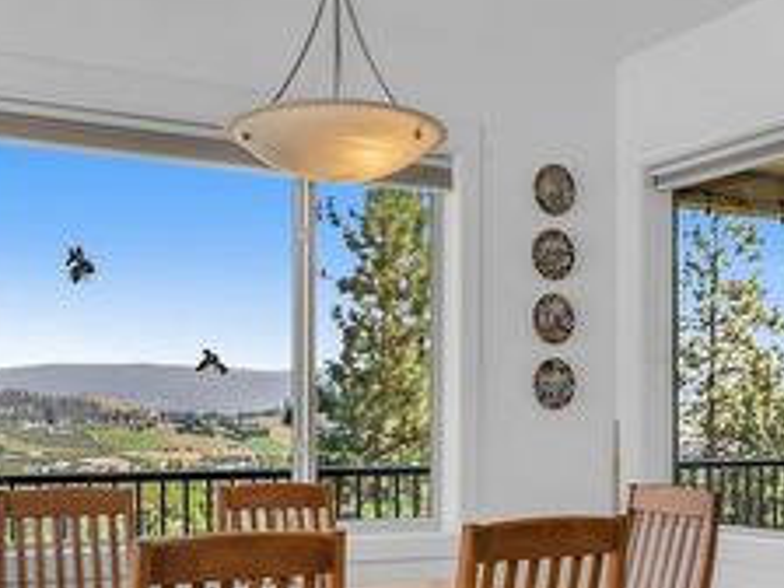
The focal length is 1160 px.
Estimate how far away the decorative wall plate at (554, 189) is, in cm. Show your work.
Edge pixels: (554, 163), (554, 217)
Actual span ≈ 21.1 cm
Span in the image = 217 − 163 = 54 px
Depth = focal length × actual span / span in the image = 1160 × 21.1 / 54 = 453.3 cm
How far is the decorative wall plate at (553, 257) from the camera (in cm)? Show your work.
Edge pixels: (552, 227), (552, 281)
Actual span ≈ 20.8 cm
Span in the image = 281 − 227 = 54 px
Depth = focal length × actual span / span in the image = 1160 × 20.8 / 54 = 446.8 cm
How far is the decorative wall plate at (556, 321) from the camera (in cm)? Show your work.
Edge pixels: (552, 291), (552, 345)
Actual span ≈ 20.9 cm
Span in the image = 345 − 291 = 54 px
Depth = focal length × actual span / span in the image = 1160 × 20.9 / 54 = 449.0 cm
